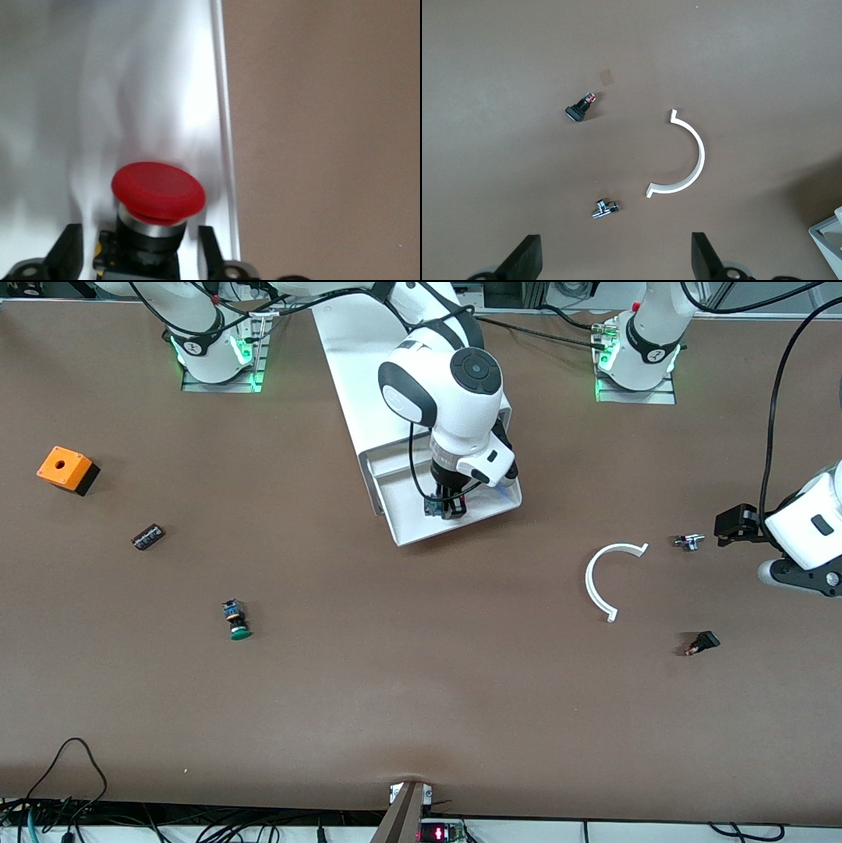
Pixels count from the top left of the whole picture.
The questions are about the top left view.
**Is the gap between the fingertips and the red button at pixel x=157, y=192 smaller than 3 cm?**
No.

